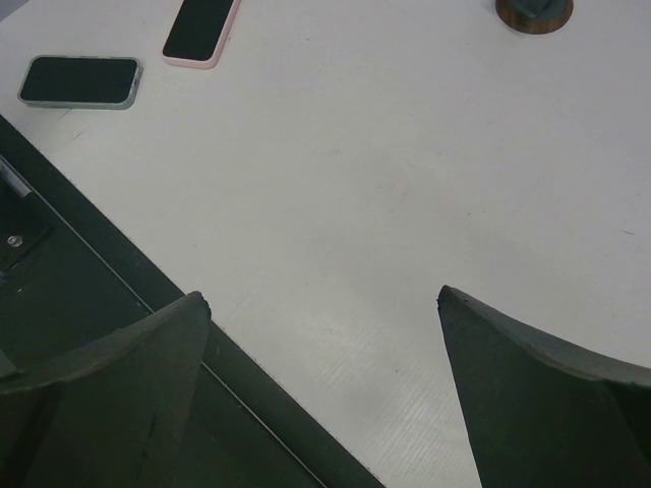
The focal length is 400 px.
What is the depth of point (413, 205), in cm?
42.8
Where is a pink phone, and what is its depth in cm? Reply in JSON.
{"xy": [201, 28], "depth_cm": 51.7}
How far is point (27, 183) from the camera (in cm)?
47.7
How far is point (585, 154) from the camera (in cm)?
43.5
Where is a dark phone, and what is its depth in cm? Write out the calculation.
Location: (80, 82)
Opposite edges: (23, 81), (139, 84)
Size in pixels = √((139 − 23)² + (84 − 81)²) = 116 px
Real size ≈ 15.2 cm
Depth = focal length × real size ÷ size in pixels = 400 × 15.2 ÷ 116 = 52.4 cm
